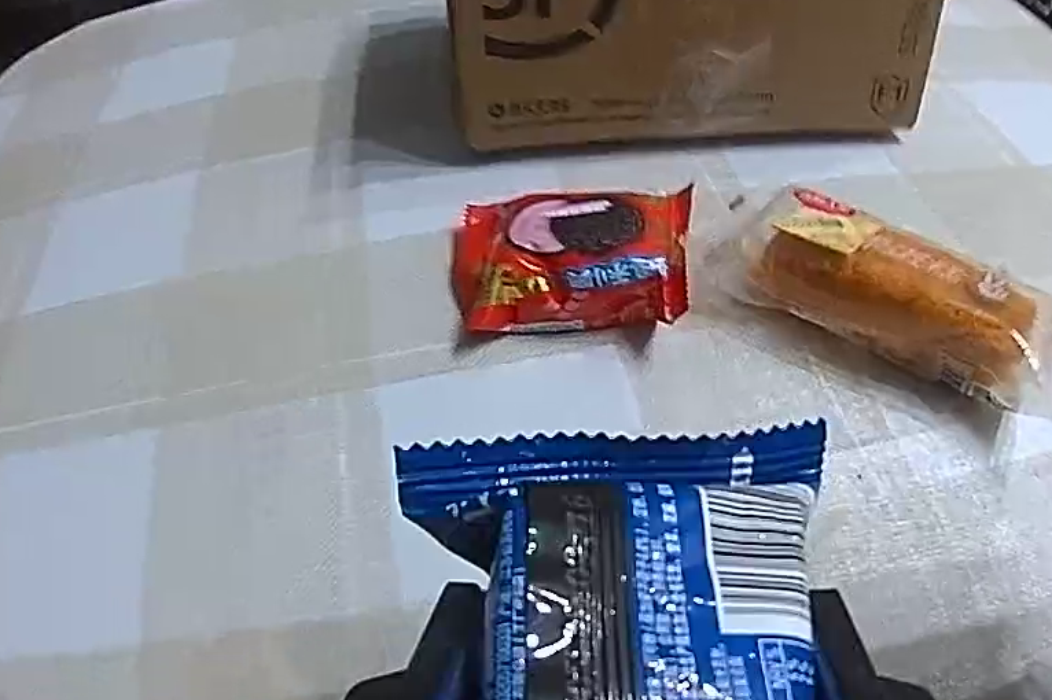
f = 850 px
In the picture, if the orange bread pack @ column 908, row 293 slid a little to the right, would the sideways gap between the orange bread pack @ column 908, row 293 and the blue cookie pack @ column 654, row 656 widen?

yes

Does the blue cookie pack @ column 654, row 656 miss out on being the more distant of it and the red cookie pack @ column 578, row 258 from the lens?

yes

With only a small cloth at hand, which would be harder to cover completely, the open SF cardboard box @ column 688, row 4 or the red cookie pack @ column 578, row 258?

the open SF cardboard box

Coming at the orange bread pack @ column 908, row 293 from the side opposite the blue cookie pack @ column 654, row 656: is that the left or right in the camera image?

right

If I tell someone to run a cable straight from the camera to one object, which needs more cable, the red cookie pack @ column 578, row 258 or the blue cookie pack @ column 654, row 656?

the red cookie pack

